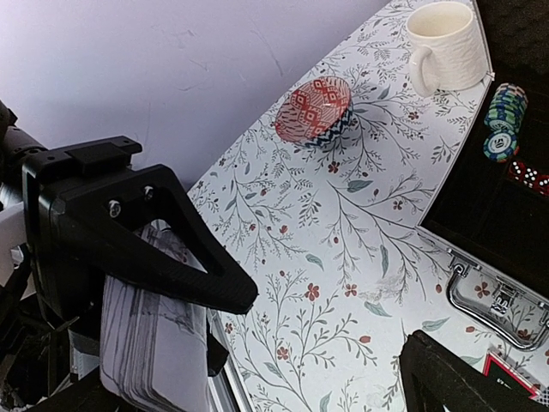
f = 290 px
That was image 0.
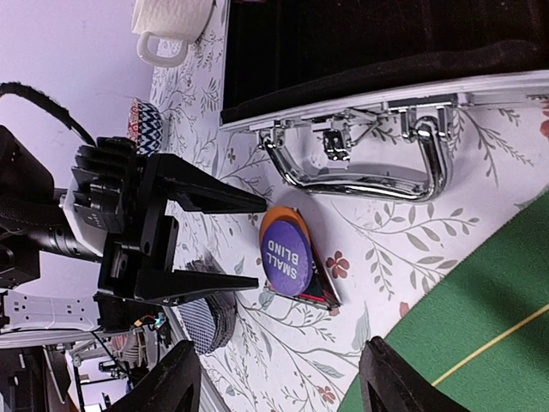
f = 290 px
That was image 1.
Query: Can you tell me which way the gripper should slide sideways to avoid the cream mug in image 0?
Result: Left
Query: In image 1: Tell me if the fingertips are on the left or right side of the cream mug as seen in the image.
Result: Right
